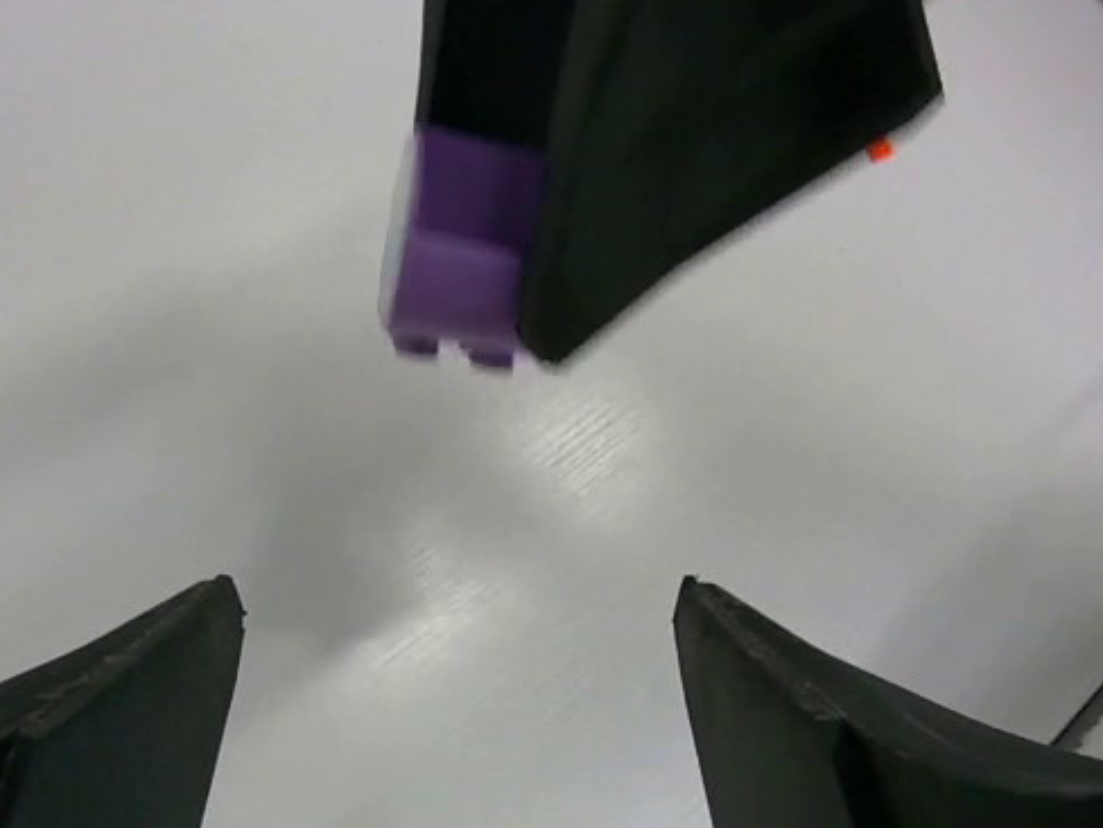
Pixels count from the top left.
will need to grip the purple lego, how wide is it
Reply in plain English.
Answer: 0.9 inches wide.
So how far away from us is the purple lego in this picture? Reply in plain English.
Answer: Looks like 6.2 inches.
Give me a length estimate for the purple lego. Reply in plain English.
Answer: around 1.5 inches
